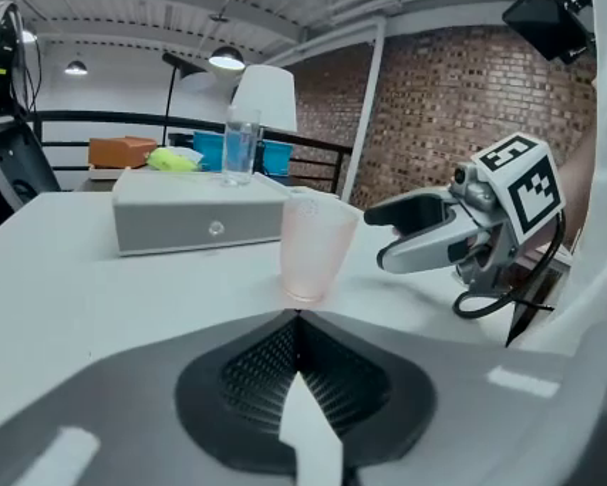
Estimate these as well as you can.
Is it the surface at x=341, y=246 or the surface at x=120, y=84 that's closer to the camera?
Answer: surface at x=341, y=246
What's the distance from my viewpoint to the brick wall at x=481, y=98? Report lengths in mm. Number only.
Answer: 1230
